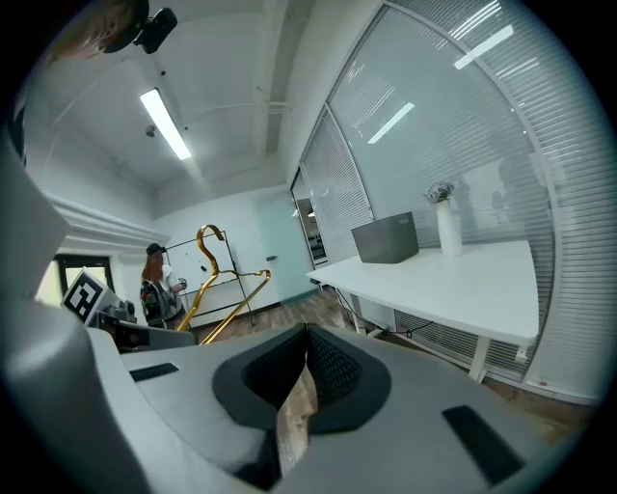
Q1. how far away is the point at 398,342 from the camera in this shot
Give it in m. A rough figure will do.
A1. 1.1 m

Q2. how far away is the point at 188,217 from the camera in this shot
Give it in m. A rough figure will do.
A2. 2.5 m

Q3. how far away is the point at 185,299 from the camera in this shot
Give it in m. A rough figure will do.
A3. 2.2 m

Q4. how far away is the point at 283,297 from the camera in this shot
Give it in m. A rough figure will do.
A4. 2.8 m

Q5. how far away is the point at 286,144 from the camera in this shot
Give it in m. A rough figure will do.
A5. 2.4 m

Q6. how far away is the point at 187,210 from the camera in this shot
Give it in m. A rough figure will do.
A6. 2.5 m

